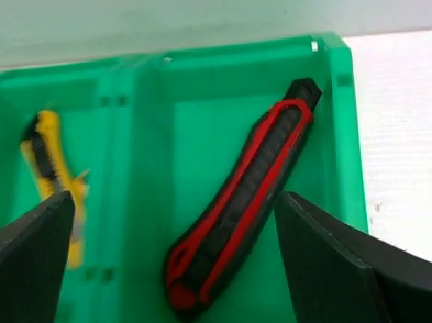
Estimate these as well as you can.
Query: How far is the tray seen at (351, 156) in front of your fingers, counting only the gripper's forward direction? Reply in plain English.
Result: Projected onto the approach axis, the distance from the fingertips to the tray seen at (351, 156) comes to 42mm.
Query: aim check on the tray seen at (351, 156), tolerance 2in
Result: no
